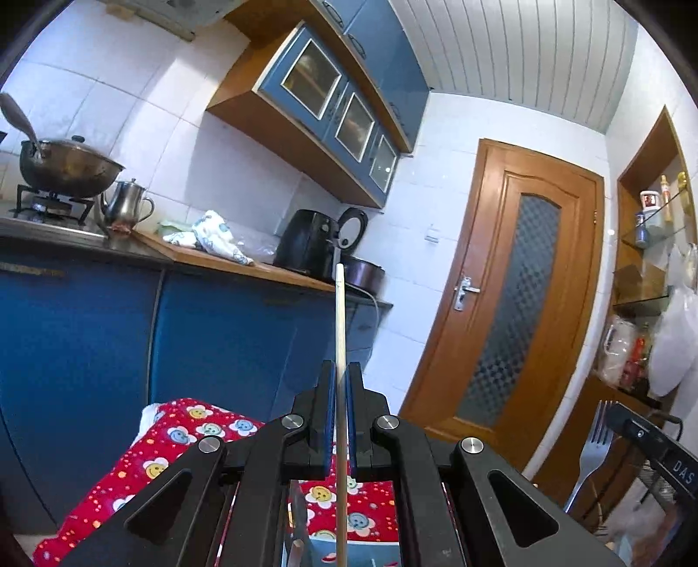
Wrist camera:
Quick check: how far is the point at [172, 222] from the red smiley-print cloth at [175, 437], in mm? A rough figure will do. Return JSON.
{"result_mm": 747}

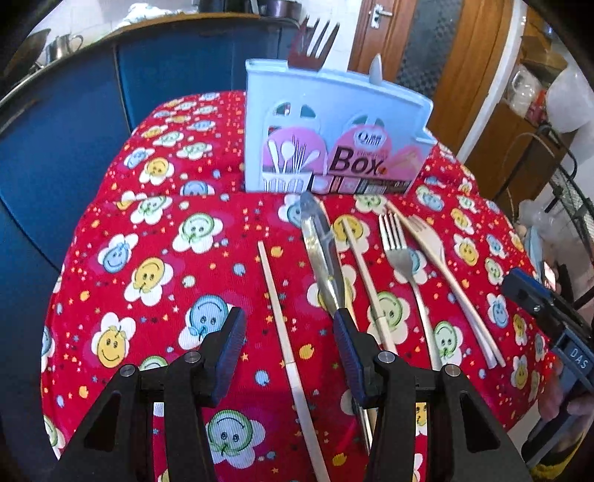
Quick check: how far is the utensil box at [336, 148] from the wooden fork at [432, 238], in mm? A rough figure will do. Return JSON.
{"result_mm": 119}

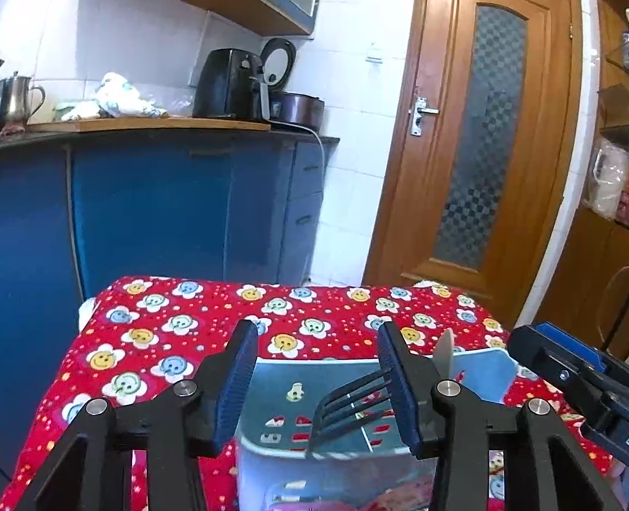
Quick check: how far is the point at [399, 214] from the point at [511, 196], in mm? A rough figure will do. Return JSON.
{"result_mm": 546}

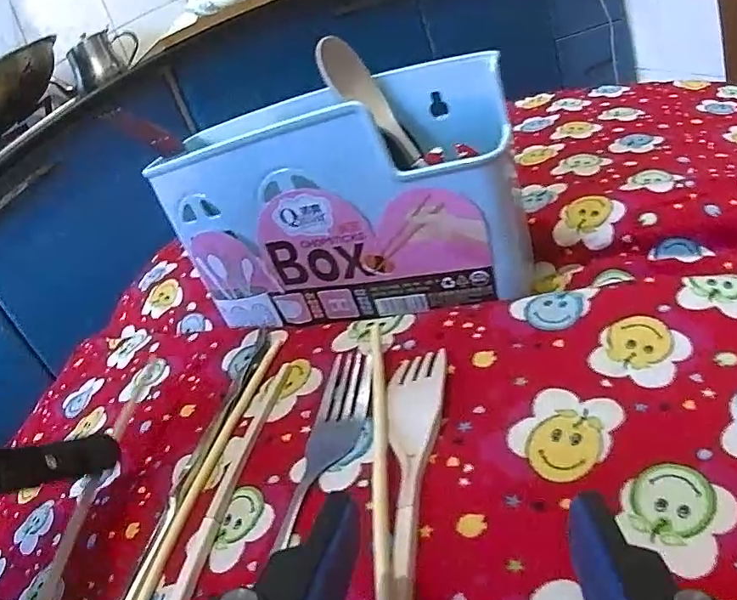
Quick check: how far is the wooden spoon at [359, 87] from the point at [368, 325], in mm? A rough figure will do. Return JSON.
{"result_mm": 120}

